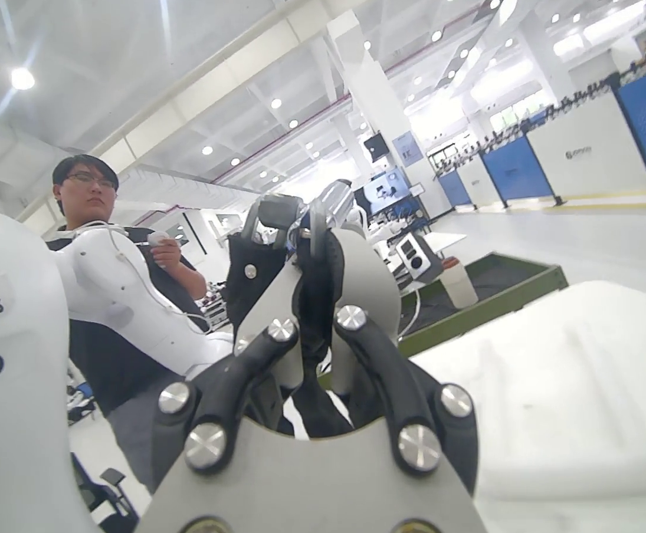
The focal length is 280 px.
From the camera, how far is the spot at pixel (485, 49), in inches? ~229.8 in
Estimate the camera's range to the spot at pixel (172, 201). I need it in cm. ~599.1 cm
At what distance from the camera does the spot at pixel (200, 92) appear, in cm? ~447.7 cm
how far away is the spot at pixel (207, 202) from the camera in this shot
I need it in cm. ~640.5 cm
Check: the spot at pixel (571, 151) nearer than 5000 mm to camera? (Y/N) Y
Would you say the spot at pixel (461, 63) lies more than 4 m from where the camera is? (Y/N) Y
